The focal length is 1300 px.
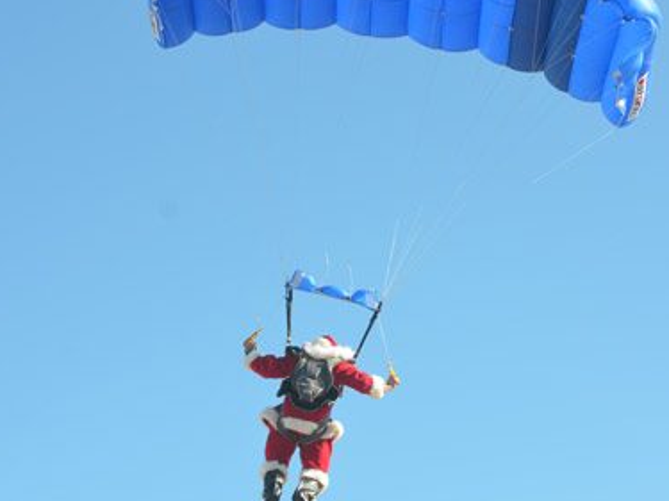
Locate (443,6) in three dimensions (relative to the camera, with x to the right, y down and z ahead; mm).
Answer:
(1105, -2484, 13183)

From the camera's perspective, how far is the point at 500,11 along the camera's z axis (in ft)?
42.5

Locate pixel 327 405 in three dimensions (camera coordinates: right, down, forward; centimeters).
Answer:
(-6, 134, 1121)

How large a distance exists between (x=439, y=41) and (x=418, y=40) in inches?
9.8

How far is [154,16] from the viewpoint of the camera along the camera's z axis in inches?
534

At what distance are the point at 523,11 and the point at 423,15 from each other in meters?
1.10

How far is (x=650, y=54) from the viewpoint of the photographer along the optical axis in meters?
11.9

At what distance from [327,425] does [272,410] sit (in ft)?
1.64

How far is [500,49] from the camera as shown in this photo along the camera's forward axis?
1320 cm

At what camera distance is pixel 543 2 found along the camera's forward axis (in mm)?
12637

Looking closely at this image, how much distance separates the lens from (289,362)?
36.9 feet

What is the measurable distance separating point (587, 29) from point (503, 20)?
99 centimetres

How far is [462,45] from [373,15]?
986mm

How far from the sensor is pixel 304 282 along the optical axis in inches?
455

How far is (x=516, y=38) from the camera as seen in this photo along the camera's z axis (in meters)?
13.0

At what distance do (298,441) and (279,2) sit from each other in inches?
195

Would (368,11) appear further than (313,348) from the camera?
Yes

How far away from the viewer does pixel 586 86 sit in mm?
12753

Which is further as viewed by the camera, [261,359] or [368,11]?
[368,11]

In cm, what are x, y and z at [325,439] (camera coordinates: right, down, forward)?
(-8, 163, 1120)
